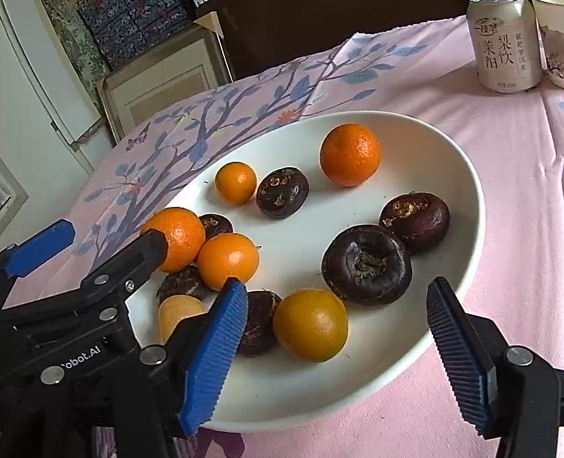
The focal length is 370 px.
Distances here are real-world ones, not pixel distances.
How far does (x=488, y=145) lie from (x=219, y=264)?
209 millimetres

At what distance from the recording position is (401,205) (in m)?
0.202

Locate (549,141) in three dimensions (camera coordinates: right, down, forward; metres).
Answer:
(0.190, -0.060, 0.207)

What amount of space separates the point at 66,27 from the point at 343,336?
169.0 centimetres

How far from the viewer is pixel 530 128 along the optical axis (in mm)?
225

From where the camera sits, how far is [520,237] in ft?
0.578

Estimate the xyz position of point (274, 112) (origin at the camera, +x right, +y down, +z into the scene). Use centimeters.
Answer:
(-1.1, -14.2, 43.6)

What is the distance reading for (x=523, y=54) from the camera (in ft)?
0.764

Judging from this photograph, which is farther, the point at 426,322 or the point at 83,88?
the point at 83,88

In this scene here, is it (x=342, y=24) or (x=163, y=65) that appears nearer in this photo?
(x=342, y=24)

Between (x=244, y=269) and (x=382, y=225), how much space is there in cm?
8.9

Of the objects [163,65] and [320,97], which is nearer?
[320,97]

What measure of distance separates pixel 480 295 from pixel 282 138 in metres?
0.216

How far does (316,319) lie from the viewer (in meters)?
0.162

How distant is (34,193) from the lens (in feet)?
3.854

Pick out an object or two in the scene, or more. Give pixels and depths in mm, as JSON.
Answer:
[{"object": "dark chestnut", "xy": [366, 264], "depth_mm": 180}]

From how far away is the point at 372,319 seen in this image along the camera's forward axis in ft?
0.608

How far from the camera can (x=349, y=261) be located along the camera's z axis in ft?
0.596
